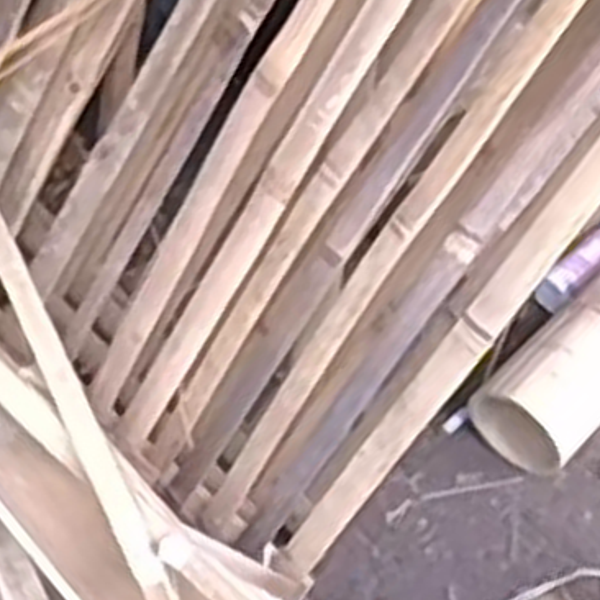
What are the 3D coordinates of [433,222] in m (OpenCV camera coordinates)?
(0.078, -0.046, 0.772)

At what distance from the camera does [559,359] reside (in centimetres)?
91.5

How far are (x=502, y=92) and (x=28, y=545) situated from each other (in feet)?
1.268

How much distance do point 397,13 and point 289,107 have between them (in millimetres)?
86

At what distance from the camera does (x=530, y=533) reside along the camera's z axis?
0.918 m

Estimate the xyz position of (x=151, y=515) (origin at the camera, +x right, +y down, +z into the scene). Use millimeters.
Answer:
(-90, 131, 801)

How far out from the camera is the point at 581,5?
0.711 meters

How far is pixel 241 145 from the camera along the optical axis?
816mm

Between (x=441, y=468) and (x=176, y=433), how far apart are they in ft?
0.655

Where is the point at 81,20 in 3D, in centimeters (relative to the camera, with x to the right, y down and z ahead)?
(-14.6, -18.6, 87.0)

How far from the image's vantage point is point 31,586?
80.7cm

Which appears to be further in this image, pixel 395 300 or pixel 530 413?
pixel 530 413

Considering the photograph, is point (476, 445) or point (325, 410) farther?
point (476, 445)

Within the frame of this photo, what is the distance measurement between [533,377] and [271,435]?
19.1 cm

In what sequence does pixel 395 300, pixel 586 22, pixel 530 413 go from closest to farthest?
1. pixel 586 22
2. pixel 395 300
3. pixel 530 413

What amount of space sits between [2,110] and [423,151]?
1.037 feet

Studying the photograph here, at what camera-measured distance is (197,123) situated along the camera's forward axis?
0.839m

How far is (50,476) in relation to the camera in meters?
0.840

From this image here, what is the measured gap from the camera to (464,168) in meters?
0.765

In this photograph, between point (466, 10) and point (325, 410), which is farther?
point (325, 410)

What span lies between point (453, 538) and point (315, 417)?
15.8 centimetres

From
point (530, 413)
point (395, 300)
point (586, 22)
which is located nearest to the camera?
point (586, 22)

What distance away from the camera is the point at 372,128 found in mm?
784
